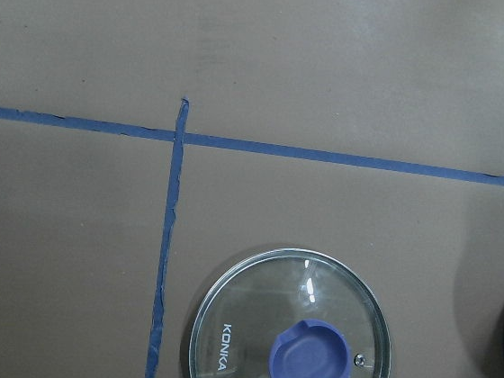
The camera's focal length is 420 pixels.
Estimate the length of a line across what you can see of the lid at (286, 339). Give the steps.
Actual size ≈ 17.2 cm
Edge pixels: (191, 339), (388, 339)
Apparent size = 388 − 191 = 197 px
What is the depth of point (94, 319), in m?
0.34
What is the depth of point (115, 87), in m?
0.37
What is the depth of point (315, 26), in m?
0.41
